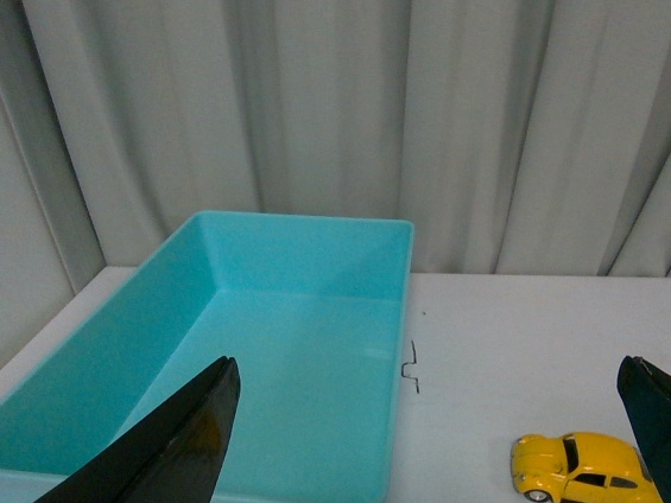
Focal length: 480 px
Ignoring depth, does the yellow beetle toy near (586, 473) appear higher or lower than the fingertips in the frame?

lower

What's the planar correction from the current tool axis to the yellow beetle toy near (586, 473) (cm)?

right: 13.3 cm; down: 21.9 cm

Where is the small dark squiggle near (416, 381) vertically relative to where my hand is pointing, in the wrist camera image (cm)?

down: 25.0 cm

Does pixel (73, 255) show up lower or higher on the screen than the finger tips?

higher

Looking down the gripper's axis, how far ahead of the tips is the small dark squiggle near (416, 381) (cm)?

25.0 cm

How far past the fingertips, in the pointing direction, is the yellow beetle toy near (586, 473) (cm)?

12.9 cm

